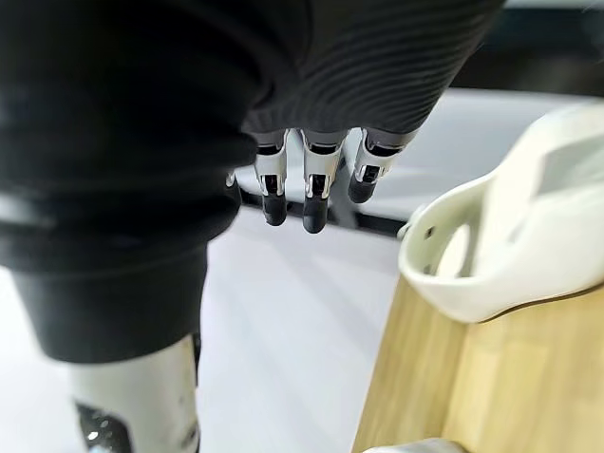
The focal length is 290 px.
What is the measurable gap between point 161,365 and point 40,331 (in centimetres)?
1.9

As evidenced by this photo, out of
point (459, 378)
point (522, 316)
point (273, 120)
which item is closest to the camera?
point (273, 120)

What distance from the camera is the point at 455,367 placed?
0.845ft

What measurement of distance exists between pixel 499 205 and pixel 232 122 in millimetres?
108

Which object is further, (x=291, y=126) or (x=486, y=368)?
(x=486, y=368)

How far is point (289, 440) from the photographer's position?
0.359 meters

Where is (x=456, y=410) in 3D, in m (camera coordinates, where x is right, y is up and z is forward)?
(0.109, -0.131, 0.201)

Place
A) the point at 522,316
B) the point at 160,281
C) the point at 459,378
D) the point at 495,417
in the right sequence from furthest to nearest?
the point at 459,378 → the point at 495,417 → the point at 522,316 → the point at 160,281

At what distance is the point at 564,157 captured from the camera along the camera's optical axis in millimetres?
80

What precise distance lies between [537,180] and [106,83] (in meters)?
0.102

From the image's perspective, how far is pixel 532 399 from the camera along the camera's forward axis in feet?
0.405

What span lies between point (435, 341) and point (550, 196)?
24.7 centimetres

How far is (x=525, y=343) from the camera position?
0.112 metres

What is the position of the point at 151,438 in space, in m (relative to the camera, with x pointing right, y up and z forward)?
(-0.029, -0.041, 0.053)

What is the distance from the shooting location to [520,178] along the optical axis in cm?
9.9

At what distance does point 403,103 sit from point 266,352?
39.7 cm

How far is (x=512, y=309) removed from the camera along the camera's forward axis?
4.77 inches

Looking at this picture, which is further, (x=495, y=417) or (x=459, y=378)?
(x=459, y=378)

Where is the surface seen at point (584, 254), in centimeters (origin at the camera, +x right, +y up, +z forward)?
(7.6, -0.8, 7.8)

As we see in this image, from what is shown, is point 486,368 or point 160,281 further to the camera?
point 486,368

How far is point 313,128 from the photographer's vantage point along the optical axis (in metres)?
0.078

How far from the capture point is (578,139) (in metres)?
0.078

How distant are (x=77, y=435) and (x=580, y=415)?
58.4 centimetres
